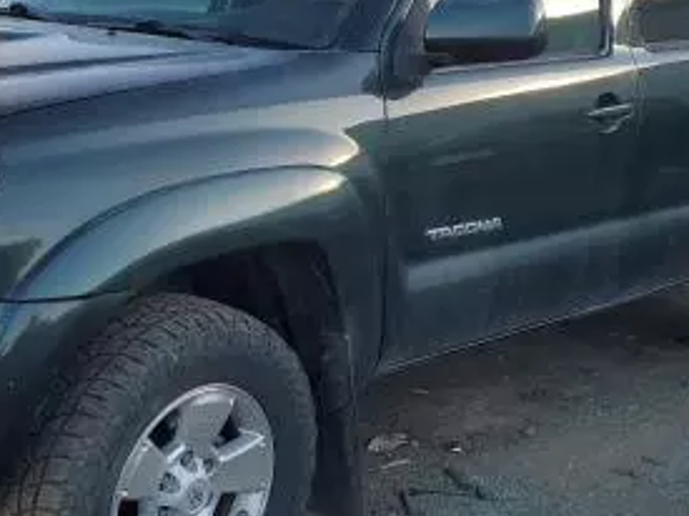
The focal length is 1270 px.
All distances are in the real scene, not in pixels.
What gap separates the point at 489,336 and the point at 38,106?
5.41ft

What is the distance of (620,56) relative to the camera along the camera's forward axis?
13.3ft

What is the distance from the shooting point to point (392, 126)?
10.7 ft

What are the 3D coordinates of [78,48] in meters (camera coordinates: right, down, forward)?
(-0.68, -0.53, 3.17)

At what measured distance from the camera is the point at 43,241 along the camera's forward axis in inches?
97.6

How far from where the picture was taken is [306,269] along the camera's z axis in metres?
3.13

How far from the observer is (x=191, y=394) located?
9.16 ft

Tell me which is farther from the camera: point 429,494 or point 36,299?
point 429,494

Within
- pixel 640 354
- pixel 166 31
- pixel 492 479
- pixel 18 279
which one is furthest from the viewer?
pixel 640 354

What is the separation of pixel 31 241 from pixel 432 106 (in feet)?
4.22

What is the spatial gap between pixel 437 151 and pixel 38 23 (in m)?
1.24

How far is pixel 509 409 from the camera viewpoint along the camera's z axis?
15.8 feet

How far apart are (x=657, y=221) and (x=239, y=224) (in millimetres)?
1908

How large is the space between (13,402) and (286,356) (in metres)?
0.74

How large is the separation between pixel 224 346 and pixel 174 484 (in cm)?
34

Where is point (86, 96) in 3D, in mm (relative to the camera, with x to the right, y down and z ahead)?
(-556, -349, 2688)

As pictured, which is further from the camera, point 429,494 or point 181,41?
point 429,494

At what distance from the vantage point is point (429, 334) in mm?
3485

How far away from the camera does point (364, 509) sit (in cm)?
362

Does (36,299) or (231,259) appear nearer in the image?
(36,299)

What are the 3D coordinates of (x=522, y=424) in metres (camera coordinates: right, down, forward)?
(0.63, 0.60, 4.68)

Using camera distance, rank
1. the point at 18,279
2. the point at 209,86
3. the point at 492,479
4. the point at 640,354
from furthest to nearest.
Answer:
the point at 640,354
the point at 492,479
the point at 209,86
the point at 18,279

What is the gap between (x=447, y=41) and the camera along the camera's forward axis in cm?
330
